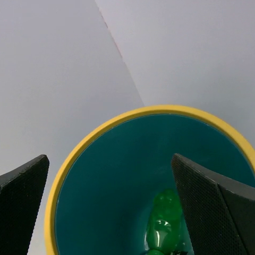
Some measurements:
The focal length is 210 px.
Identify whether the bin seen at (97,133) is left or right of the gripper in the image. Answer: Left.
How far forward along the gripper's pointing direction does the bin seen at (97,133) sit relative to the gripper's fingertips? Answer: Approx. 4.9 in.
